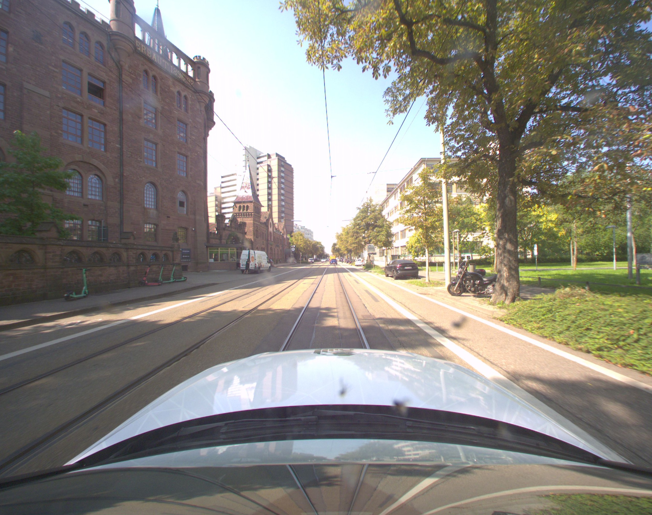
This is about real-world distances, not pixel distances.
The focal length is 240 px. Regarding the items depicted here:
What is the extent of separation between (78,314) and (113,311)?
79 cm

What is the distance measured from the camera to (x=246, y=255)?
26.8m

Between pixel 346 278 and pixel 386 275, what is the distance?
398 centimetres

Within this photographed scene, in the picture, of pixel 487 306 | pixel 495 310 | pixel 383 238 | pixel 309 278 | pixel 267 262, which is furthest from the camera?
pixel 267 262

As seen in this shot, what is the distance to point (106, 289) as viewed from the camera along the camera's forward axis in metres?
11.2

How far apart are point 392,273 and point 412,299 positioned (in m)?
9.66

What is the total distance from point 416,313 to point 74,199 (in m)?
24.6

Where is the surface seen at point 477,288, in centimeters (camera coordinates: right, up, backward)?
(548, -120, -913)

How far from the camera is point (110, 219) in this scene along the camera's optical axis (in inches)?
778

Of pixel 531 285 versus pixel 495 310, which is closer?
pixel 495 310

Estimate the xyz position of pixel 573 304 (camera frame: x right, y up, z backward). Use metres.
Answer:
(5.03, -1.00, -5.06)

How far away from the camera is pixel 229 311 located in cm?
738

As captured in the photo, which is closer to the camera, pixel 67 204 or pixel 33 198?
pixel 33 198

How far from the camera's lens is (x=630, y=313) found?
13.2ft

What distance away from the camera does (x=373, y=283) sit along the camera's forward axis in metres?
15.7

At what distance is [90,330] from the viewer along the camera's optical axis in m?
5.54

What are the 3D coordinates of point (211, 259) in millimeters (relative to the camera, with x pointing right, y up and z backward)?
(-13716, -413, -28046)

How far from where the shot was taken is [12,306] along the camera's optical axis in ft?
25.3

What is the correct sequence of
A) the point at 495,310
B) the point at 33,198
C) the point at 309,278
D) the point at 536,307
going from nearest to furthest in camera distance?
the point at 536,307 < the point at 495,310 < the point at 33,198 < the point at 309,278

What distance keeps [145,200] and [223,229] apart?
43.8 ft

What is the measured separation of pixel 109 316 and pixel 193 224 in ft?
70.2

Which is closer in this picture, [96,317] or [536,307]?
[536,307]

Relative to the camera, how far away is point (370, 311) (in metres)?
7.23
